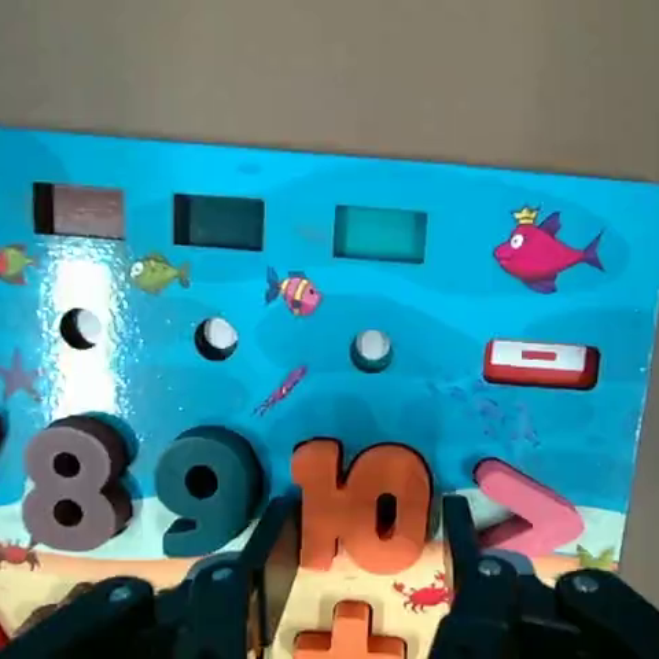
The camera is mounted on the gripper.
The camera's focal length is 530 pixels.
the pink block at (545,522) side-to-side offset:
Right 0.05 m
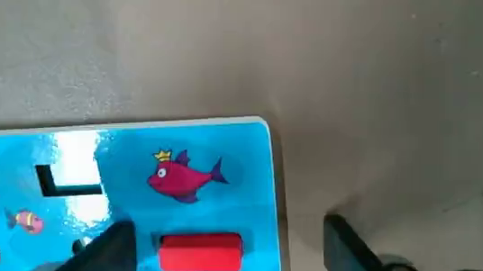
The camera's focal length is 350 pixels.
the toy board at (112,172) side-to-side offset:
Left 0.05 m
